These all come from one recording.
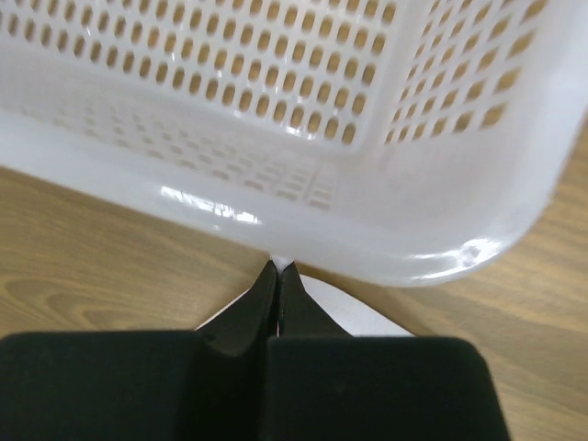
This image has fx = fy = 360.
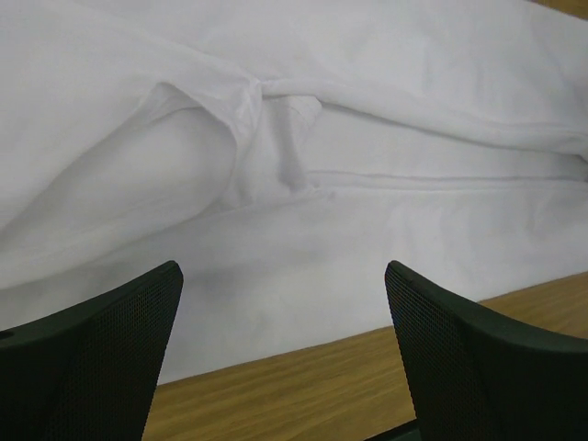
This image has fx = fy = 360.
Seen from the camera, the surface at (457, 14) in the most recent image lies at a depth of 25.0 cm.
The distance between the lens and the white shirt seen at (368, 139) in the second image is 23.4 cm.
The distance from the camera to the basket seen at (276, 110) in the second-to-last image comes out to 19.1 cm.
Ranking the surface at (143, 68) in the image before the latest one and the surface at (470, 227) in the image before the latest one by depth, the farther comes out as the surface at (143, 68) in the image before the latest one.
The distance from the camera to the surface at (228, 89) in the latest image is 19.4 cm.
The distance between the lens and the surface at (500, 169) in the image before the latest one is 9.0 cm.
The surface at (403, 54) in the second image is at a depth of 23.6 cm.
